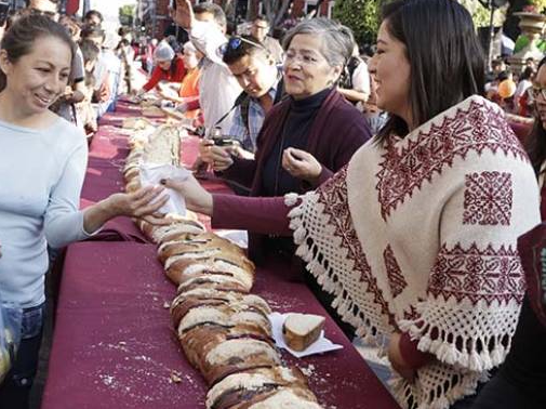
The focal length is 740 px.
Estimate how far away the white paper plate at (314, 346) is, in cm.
249.0
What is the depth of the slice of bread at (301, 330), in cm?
246.3
